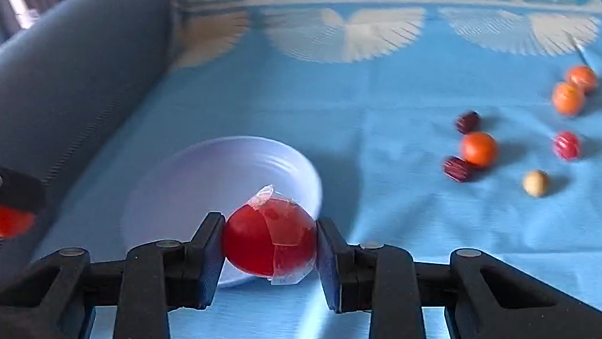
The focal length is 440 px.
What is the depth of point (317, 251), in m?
0.12
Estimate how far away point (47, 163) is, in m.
0.46
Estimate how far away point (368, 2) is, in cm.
67.6
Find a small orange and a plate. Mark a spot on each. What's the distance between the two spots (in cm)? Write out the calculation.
Small orange: at (478, 148), depth ≈ 38.5 cm
Plate: at (214, 175), depth ≈ 45.7 cm
Difference in the image plane ≈ 25.8 cm
Depth difference = 45.7 − 38.5 = 7.2 cm
Distance = √(difference in the image plane² + depth difference²) = √(25.8² + 7.2²) = 26.8 cm
